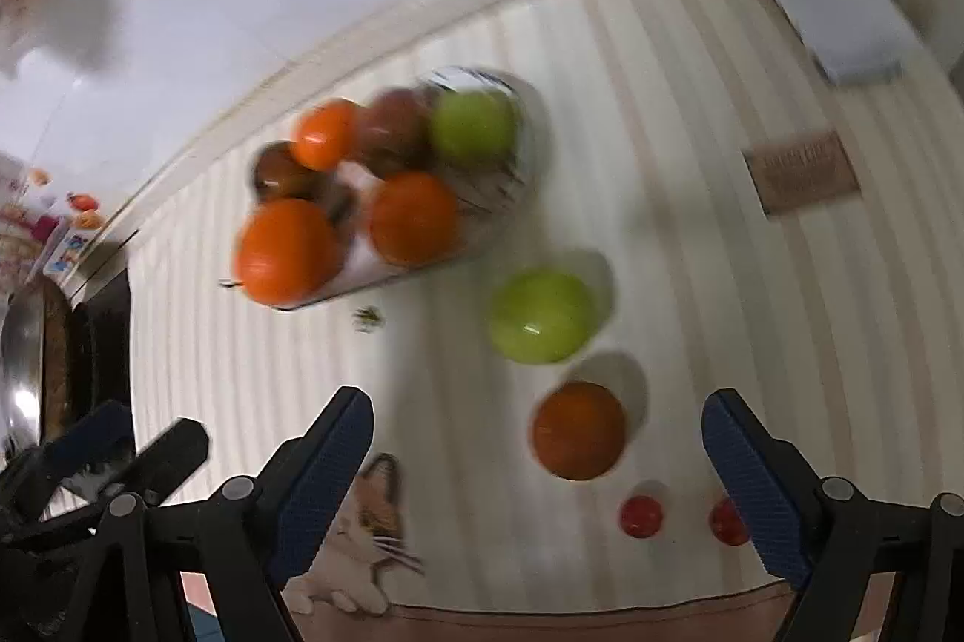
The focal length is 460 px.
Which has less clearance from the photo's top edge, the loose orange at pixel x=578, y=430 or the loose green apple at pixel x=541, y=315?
The loose green apple
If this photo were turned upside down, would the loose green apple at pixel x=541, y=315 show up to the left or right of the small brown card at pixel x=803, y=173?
Right
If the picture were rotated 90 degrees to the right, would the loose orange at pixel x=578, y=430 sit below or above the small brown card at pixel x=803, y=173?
Above
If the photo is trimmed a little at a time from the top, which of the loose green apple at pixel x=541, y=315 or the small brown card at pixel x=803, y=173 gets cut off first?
The small brown card
